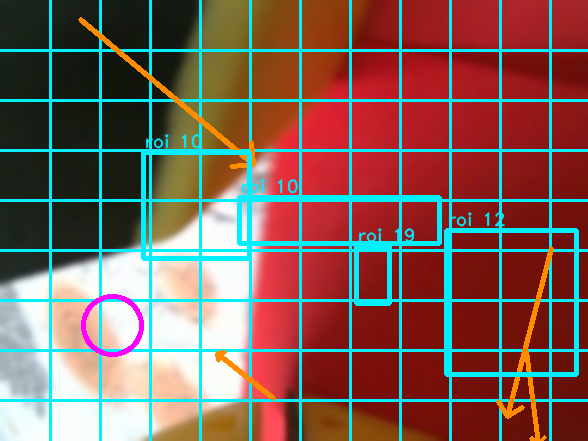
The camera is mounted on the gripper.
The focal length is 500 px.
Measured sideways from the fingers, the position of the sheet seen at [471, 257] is 26 mm to the right.
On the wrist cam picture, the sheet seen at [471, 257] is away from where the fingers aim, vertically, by 40 mm up.
